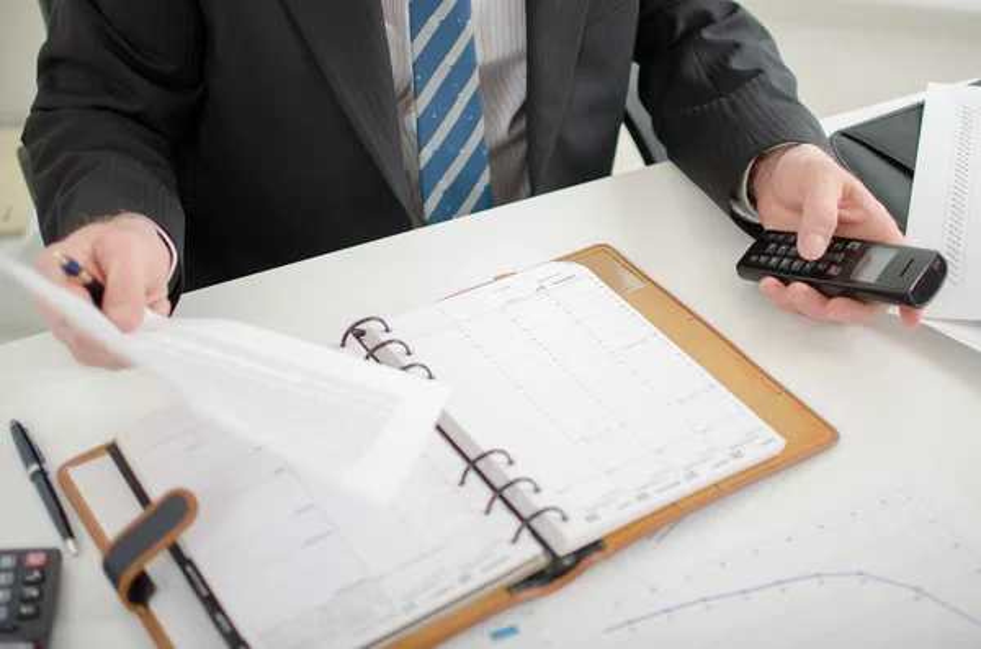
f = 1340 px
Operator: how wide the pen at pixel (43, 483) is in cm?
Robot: 1.0 cm
